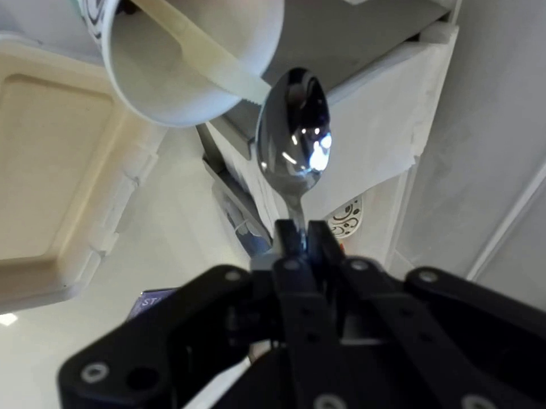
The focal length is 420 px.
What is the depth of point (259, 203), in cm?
32.7
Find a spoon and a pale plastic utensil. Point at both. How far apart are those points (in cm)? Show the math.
Spoon: at (293, 138), depth ≈ 17.8 cm
Pale plastic utensil: at (205, 54), depth ≈ 21.4 cm
Difference in the image plane ≈ 6.3 cm
Depth difference = 21.4 - 17.8 = 3.6 cm
Total distance = √(difference in the image plane² + depth difference²) = √(6.3² + 3.6²) = 7.3 cm
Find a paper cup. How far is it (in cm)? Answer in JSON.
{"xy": [162, 88], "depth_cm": 21.5}
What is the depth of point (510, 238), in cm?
39.0
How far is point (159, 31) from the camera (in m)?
0.241
